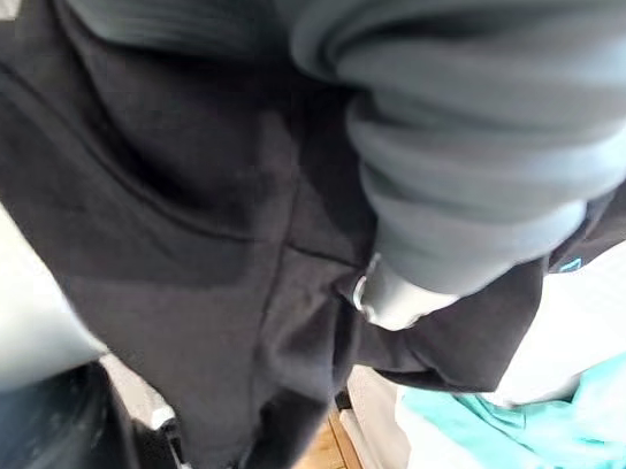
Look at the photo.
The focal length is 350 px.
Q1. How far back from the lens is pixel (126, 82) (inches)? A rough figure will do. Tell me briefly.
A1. 3 inches or so.

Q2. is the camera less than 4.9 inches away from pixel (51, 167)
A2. Yes.

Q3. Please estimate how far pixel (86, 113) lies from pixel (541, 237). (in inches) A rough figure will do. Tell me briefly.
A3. roughly 4 inches

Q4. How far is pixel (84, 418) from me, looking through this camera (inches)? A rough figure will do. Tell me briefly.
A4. Looks like 5 inches.

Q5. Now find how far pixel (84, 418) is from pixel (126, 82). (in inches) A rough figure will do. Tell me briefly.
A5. Roughly 4 inches in a straight line.

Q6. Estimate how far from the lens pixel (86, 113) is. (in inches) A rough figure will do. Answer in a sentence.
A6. The depth is 3 inches.

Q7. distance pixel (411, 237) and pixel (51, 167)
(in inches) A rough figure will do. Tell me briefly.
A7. Roughly 3 inches in a straight line.

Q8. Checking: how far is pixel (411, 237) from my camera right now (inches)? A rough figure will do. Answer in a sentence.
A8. Pixel (411, 237) sits about 3 inches away.

